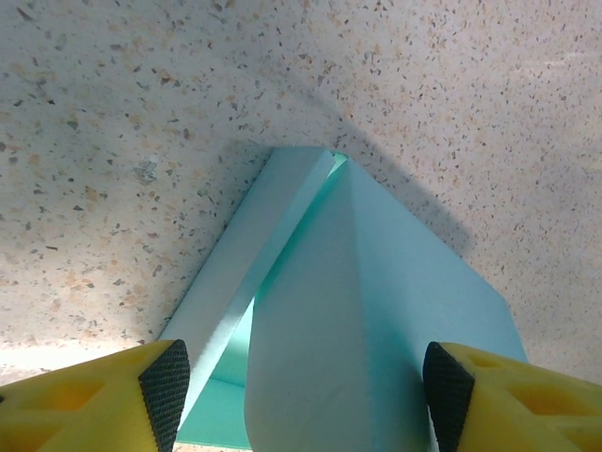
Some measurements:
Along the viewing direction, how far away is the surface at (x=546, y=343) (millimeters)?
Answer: 348 millimetres.
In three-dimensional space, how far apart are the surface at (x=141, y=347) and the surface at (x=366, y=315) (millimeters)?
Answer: 54 millimetres.
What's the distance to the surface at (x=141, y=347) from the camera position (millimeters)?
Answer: 84 millimetres.
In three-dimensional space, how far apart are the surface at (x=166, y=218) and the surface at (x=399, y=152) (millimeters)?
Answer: 118 millimetres.
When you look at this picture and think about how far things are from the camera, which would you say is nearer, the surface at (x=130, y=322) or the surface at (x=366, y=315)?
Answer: The surface at (x=366, y=315).
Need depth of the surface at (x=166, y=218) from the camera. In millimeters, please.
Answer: 135 millimetres.
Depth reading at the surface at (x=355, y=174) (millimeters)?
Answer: 134 millimetres.
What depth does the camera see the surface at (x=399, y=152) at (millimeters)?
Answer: 188 millimetres.
